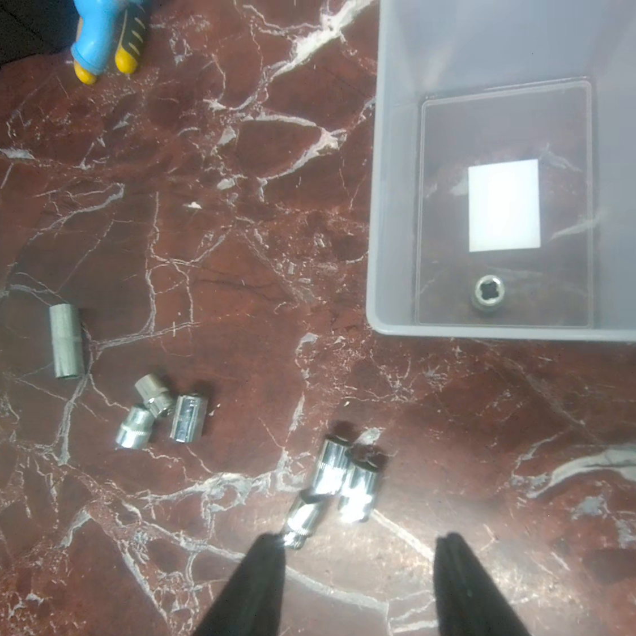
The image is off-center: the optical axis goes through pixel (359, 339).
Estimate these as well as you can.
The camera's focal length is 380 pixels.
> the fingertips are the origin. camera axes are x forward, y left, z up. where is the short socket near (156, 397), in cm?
(14.4, 12.5, 1.4)
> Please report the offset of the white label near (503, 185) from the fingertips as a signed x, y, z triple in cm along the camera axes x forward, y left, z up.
(11.2, -7.9, 12.6)
